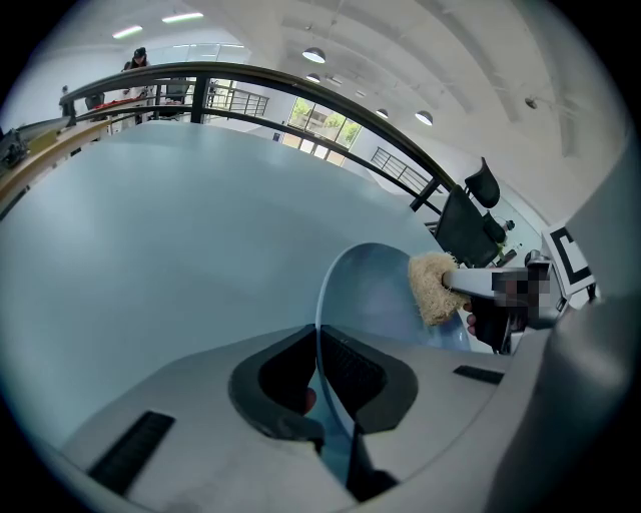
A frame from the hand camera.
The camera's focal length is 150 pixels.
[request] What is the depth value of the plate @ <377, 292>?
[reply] 171 mm.
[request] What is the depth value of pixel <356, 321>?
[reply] 144 mm.
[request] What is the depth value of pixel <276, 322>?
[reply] 115 mm.
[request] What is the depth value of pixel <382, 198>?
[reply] 495 mm.
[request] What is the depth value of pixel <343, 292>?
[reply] 151 mm.
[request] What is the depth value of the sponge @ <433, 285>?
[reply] 164 mm.
